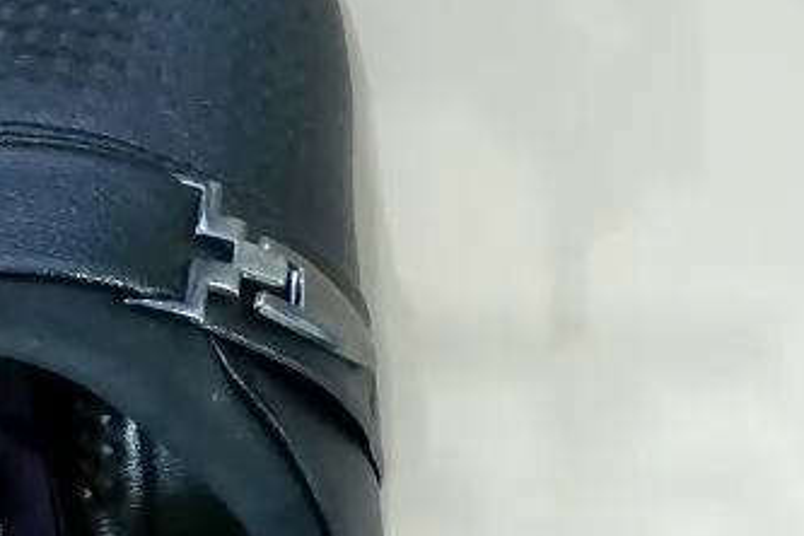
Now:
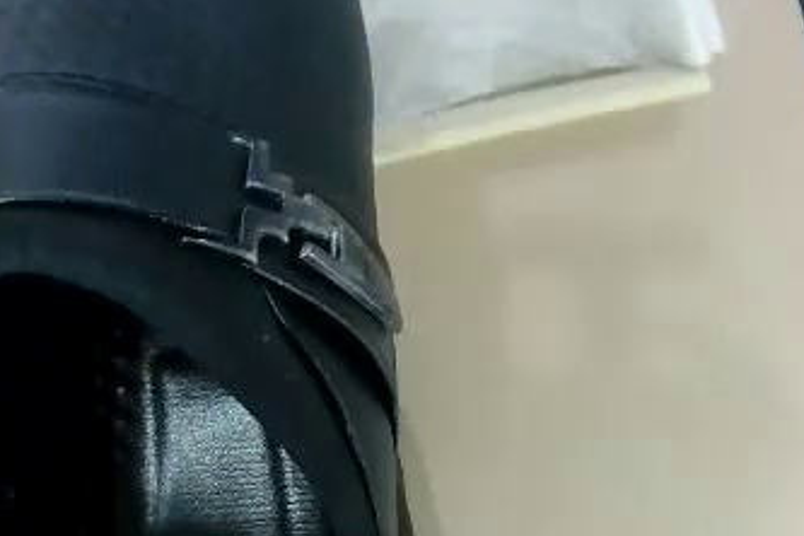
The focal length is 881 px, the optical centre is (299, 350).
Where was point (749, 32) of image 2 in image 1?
out of view
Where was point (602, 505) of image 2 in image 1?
hidden
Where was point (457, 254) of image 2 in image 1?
out of view
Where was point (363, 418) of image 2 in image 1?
on the gripper
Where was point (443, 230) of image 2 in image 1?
out of view
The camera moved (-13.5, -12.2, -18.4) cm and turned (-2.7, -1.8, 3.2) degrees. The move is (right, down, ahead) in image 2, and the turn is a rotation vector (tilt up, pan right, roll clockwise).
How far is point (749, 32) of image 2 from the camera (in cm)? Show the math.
Same point in image 1: out of view, so can't triangulate
Depth ≈ 29.1 cm
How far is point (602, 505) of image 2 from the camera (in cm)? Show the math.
Same point in image 1: hidden, so can't triangulate
Depth ≈ 35.6 cm
